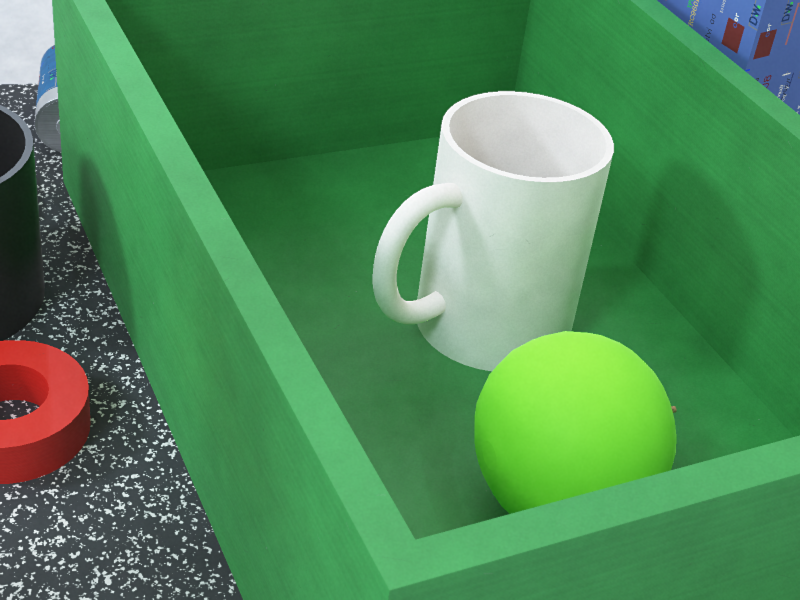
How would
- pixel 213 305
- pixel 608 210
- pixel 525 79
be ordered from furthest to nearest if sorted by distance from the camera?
pixel 525 79, pixel 608 210, pixel 213 305

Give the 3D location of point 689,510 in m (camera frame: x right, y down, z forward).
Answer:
(0.079, 0.057, 0.360)

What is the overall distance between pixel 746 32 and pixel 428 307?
0.195 meters

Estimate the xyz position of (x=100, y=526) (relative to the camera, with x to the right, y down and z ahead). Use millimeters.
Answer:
(-111, 84, 487)

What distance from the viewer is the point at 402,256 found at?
63.5cm

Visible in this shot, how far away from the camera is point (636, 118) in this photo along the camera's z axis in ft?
2.057

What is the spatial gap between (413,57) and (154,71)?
13.8 cm

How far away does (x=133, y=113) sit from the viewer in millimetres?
489

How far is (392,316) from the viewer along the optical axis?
550 mm

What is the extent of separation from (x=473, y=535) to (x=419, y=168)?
1.253 feet

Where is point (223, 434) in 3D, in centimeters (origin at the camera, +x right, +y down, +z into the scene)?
(-6.0, 4.6, 45.0)

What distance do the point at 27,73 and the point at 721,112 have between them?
1775 mm

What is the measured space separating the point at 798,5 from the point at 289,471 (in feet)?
1.160

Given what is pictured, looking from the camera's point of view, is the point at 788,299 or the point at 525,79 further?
the point at 525,79

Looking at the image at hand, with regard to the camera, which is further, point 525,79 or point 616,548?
point 525,79

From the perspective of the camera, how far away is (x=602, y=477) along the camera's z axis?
17.94 inches

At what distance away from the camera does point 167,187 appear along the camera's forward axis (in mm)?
461

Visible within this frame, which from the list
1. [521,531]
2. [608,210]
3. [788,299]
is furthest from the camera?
[608,210]

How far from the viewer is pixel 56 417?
502 mm

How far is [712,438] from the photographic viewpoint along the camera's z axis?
21.85 inches

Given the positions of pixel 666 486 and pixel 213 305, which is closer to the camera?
pixel 666 486

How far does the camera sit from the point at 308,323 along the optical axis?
1.929ft

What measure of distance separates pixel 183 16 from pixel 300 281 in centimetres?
13.7
